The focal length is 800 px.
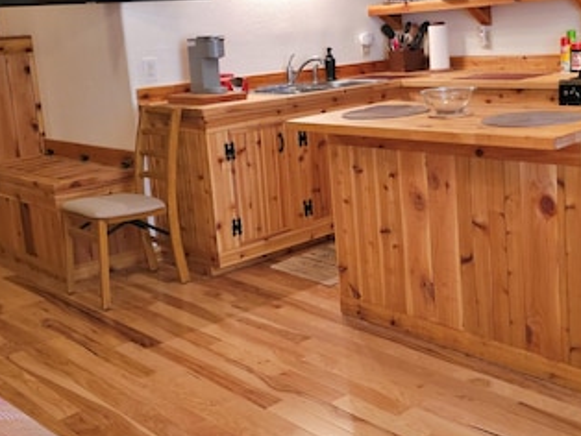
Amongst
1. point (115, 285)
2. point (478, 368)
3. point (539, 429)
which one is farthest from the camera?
point (115, 285)

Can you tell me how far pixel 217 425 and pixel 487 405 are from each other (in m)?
0.91

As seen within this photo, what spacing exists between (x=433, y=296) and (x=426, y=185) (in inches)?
17.5

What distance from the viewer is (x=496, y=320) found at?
2891 mm

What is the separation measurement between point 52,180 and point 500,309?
2.62 m

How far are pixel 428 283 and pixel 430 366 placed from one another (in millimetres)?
330

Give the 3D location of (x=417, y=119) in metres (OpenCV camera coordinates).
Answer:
(0.49, -0.38, 3.02)

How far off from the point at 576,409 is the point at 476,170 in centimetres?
88

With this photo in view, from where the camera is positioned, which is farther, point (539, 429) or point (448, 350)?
point (448, 350)

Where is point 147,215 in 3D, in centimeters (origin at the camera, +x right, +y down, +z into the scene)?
(-71, -2, 410)

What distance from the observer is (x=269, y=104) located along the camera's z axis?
4391 millimetres

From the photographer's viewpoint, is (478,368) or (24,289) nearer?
(478,368)

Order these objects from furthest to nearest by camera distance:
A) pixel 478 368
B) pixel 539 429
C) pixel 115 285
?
1. pixel 115 285
2. pixel 478 368
3. pixel 539 429

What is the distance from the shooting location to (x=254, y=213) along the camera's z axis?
4452 mm

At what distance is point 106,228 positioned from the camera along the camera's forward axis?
4.03 meters

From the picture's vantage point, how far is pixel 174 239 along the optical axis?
426 centimetres

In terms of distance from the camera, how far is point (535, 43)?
490 cm

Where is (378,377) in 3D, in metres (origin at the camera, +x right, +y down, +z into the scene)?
(0.33, 0.59, 2.96)

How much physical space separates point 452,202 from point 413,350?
630 mm

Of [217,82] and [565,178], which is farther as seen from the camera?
[217,82]

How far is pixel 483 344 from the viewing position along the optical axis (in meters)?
2.96

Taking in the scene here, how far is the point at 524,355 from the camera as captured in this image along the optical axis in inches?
111

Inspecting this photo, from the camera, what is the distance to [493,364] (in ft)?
9.62
